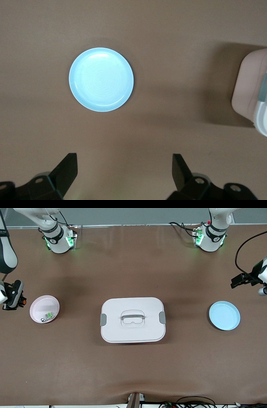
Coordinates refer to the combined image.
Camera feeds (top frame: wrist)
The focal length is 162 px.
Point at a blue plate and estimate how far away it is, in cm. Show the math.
Location: (101, 78)
Edges: (68, 79), (133, 79)
Span in the image = 133 − 68 = 65 px
True span ≈ 18.5 cm
Distance from the camera = focal length × true span ÷ span in the image = 162 × 18.5 ÷ 65 = 46.1 cm
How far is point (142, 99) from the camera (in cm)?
50.1
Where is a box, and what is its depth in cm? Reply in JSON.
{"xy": [250, 95], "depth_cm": 41.3}
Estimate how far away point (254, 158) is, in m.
0.57
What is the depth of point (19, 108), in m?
0.49
